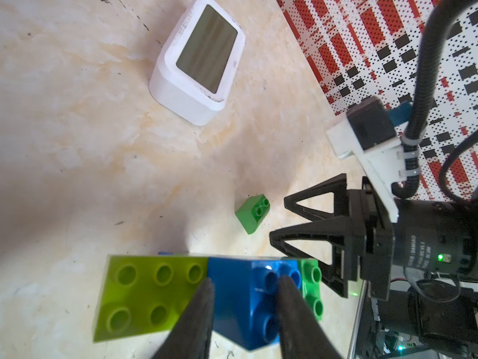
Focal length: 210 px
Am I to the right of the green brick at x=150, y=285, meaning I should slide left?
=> yes
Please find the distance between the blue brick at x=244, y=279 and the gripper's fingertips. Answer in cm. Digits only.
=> 0.7
